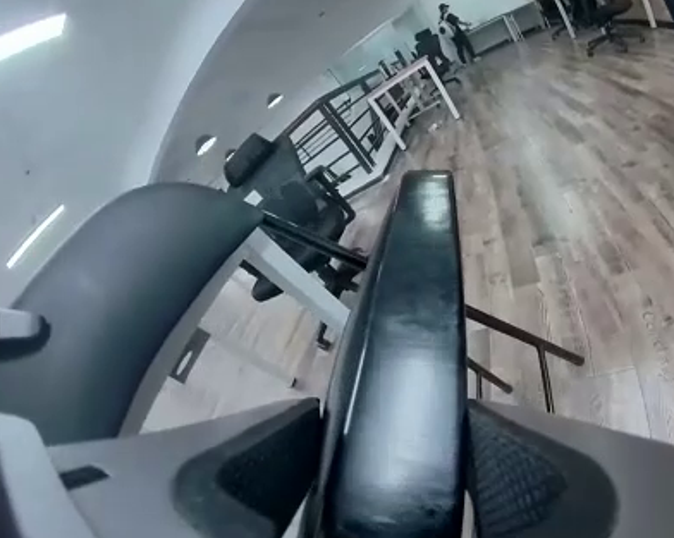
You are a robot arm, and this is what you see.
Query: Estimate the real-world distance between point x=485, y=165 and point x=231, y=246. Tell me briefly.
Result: roughly 163.7 cm
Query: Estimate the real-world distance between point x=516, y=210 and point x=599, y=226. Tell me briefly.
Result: roughly 39.8 cm
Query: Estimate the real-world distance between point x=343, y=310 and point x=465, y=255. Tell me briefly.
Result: roughly 71.9 cm
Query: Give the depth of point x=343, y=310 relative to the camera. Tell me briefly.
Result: The camera is 66.4 cm from point x=343, y=310.
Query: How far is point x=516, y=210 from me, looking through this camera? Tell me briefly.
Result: Looks like 101.6 cm.
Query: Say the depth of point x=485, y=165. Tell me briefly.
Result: Looks like 144.6 cm.
